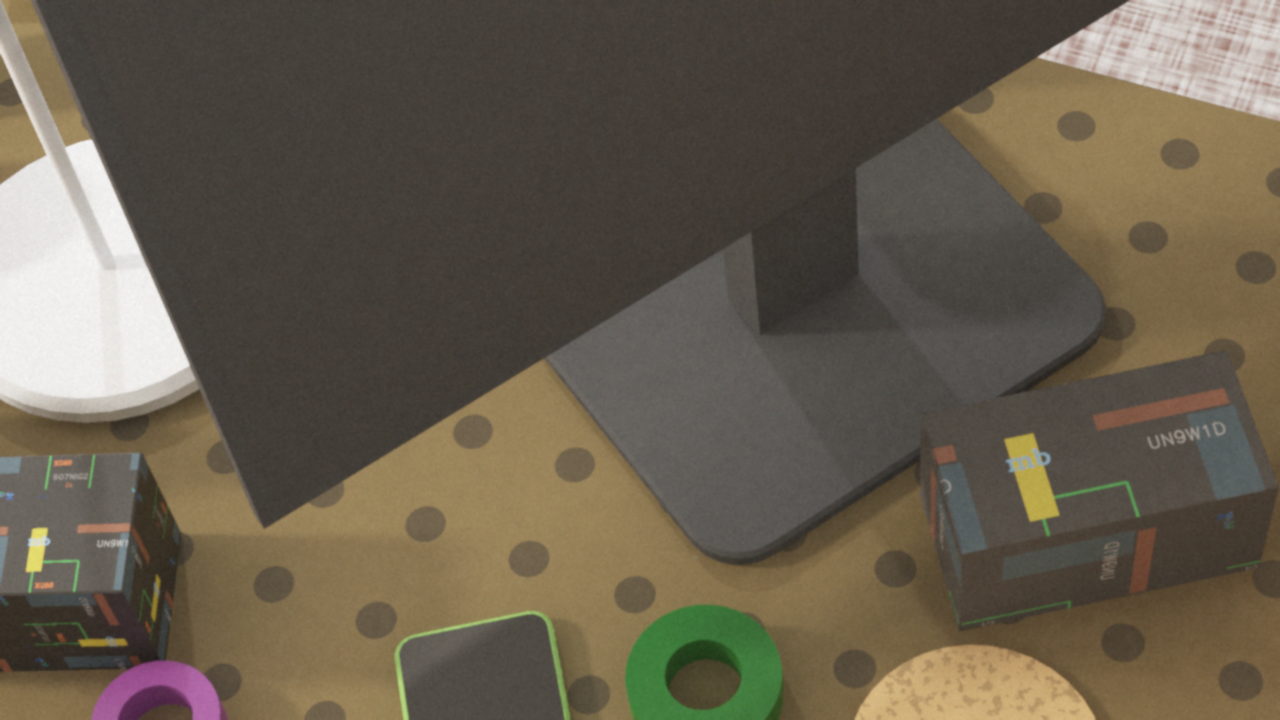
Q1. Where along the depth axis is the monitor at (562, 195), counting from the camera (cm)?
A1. 98.7

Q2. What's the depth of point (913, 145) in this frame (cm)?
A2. 122.3

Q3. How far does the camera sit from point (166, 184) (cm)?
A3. 85.1

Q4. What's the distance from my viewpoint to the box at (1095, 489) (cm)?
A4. 104.9

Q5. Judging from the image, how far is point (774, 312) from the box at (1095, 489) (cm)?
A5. 18.5

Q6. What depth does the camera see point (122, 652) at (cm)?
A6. 110.8

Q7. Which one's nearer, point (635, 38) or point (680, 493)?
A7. point (635, 38)

